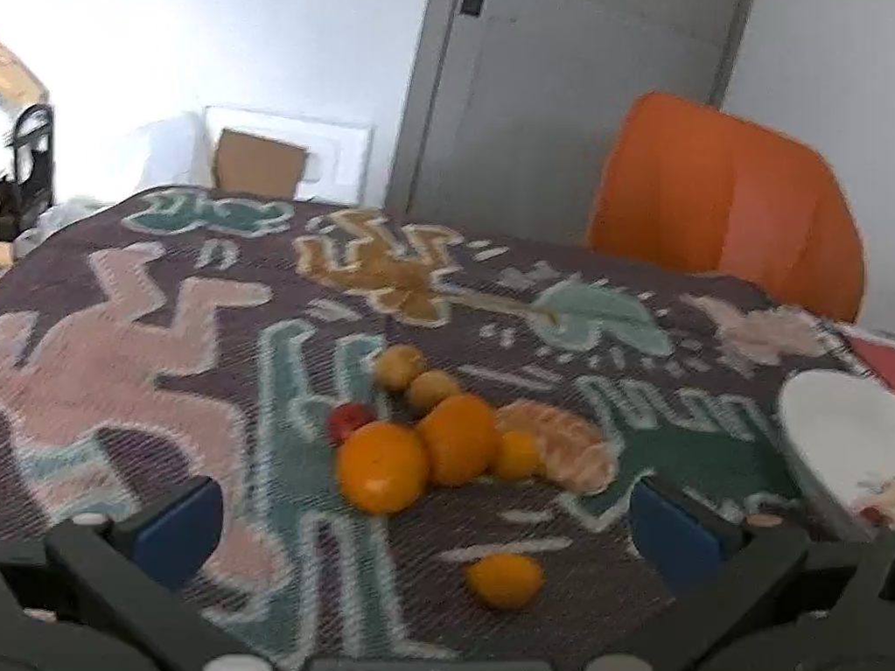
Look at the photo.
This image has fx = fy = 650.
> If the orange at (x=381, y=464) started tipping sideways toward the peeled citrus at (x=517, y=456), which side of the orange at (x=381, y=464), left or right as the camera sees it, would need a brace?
right
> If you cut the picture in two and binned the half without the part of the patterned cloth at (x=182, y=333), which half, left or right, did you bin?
right
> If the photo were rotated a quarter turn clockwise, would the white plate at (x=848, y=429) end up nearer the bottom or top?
bottom
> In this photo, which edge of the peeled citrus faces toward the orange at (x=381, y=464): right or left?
left
